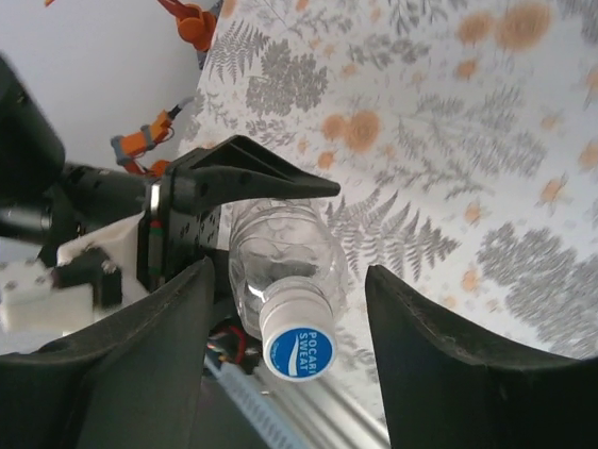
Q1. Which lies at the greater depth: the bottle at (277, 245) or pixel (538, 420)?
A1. The bottle at (277, 245)

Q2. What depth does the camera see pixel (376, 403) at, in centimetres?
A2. 41.4 centimetres

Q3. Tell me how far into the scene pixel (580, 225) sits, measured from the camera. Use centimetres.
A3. 31.0 centimetres

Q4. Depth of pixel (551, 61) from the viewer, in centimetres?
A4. 33.2 centimetres

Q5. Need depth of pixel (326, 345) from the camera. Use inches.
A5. 6.4 inches

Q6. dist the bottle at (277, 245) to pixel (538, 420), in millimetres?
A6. 160 millimetres

